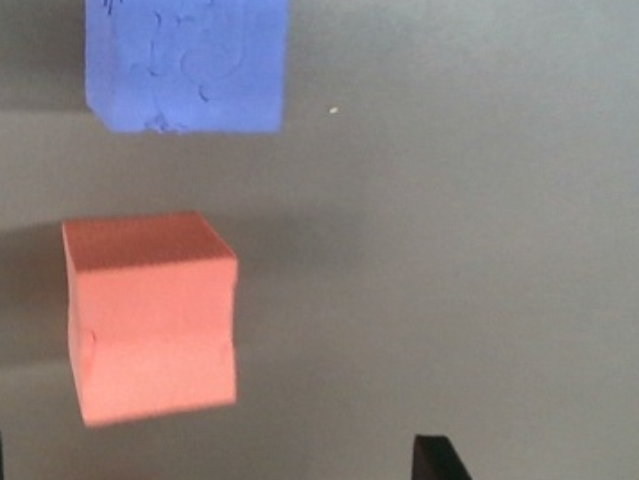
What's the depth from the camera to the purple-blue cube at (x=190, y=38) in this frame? From the viewpoint of this photo, the purple-blue cube at (x=190, y=38) is 22.3 cm away.
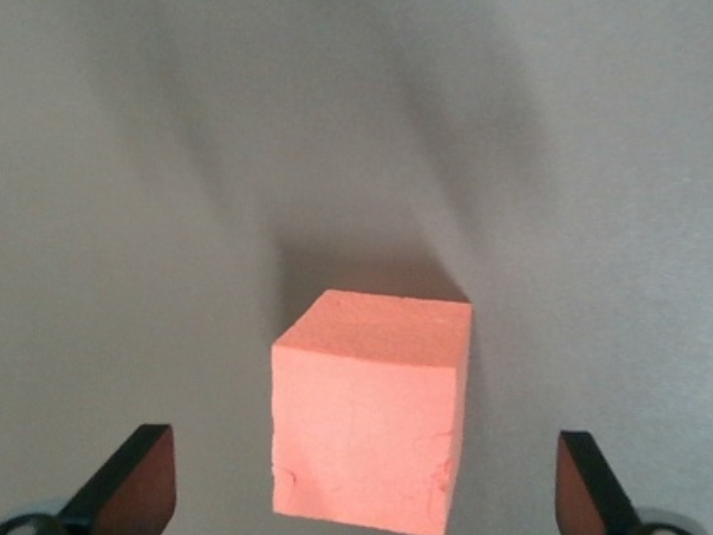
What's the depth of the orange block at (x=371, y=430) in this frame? From the viewpoint of this photo, the orange block at (x=371, y=430) is 20.7 cm away.
